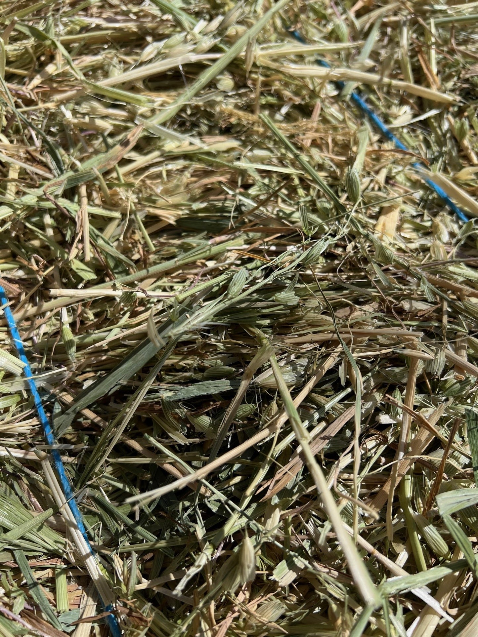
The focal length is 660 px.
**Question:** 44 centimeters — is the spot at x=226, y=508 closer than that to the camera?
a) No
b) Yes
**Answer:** b

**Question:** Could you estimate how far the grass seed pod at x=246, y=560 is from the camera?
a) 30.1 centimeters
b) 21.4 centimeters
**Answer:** a

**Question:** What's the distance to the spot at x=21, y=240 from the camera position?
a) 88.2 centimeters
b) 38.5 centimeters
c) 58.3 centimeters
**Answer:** b

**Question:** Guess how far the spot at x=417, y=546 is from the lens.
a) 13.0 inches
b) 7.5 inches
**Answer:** a

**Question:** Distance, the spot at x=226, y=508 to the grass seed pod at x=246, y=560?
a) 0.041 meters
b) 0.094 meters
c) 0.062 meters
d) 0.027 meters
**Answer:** a

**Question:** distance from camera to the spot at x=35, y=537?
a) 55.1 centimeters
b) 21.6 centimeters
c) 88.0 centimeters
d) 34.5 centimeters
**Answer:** d

